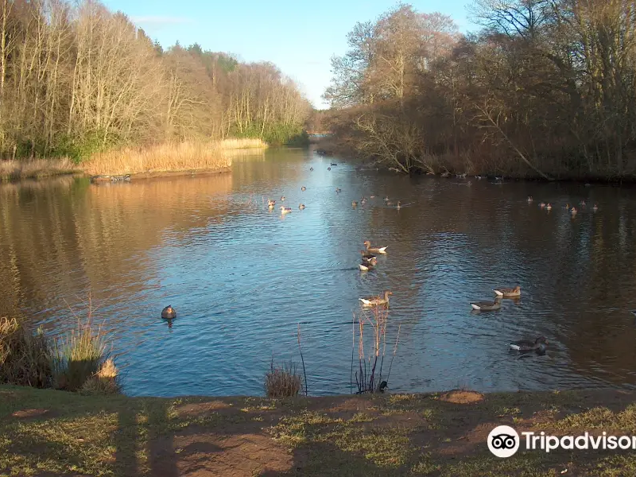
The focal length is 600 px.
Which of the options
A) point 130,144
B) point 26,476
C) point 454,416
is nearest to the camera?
point 26,476

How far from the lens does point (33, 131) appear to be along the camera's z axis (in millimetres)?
45848

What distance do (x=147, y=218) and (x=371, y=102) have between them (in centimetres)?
2675

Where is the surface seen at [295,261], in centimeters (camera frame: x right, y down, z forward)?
(-71, 71, 1880)

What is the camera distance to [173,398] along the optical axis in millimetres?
7395

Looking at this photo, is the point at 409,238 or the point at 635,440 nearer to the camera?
the point at 635,440

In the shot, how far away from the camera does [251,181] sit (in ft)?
140

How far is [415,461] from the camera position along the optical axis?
5.12m

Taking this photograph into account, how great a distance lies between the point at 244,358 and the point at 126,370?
207cm

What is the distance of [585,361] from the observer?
10.6 m

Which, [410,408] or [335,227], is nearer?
[410,408]

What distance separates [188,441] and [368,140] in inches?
1763

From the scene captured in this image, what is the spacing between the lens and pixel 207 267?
59.8 feet

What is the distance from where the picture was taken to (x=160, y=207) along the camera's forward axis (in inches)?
1196

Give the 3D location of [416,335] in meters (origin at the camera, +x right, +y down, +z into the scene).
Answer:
(1.96, 1.94, 12.09)

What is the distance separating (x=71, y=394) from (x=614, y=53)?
3137 centimetres

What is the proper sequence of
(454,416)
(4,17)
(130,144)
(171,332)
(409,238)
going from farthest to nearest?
(130,144)
(4,17)
(409,238)
(171,332)
(454,416)

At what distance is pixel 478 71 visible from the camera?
128 feet

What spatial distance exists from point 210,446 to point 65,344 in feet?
22.1

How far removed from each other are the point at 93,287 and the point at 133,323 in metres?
3.57

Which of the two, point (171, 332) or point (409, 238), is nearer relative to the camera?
point (171, 332)

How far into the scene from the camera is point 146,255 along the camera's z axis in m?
19.8

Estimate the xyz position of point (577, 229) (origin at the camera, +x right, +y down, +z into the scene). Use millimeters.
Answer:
(9722, -343, 22782)
